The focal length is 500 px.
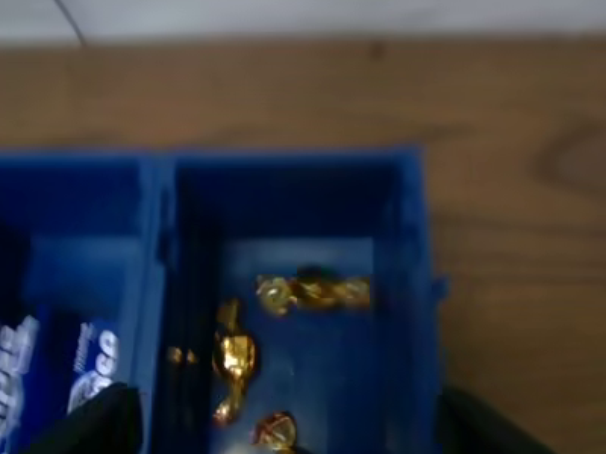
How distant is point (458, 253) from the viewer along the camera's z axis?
9.90 inches

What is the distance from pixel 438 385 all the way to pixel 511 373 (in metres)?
0.094

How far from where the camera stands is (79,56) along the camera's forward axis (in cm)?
29.7

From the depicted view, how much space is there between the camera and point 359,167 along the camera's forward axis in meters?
0.190

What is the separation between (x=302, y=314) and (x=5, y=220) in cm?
14.9

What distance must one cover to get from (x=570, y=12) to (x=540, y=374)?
0.655ft

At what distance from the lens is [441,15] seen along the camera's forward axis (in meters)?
0.283

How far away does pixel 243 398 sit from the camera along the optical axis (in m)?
0.228

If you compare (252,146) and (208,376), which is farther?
(252,146)

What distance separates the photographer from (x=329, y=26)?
0.292m

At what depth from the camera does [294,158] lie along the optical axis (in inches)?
7.48

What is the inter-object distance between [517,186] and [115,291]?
214 millimetres

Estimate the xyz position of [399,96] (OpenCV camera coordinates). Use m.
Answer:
(0.055, -0.074, 0.284)

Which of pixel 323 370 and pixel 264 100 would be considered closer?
pixel 323 370

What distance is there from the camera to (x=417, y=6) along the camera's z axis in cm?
27.7

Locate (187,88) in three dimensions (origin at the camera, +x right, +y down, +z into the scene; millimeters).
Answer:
(-67, -80, 288)

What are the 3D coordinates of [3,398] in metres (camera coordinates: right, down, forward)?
(-0.128, 0.074, 0.207)

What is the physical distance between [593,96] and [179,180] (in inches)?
9.29

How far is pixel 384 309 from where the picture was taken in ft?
0.720

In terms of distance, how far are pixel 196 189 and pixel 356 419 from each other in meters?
0.126

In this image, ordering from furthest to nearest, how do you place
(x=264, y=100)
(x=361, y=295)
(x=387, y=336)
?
(x=264, y=100) → (x=361, y=295) → (x=387, y=336)

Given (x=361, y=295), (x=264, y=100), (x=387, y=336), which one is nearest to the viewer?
(x=387, y=336)

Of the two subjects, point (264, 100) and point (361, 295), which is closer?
point (361, 295)
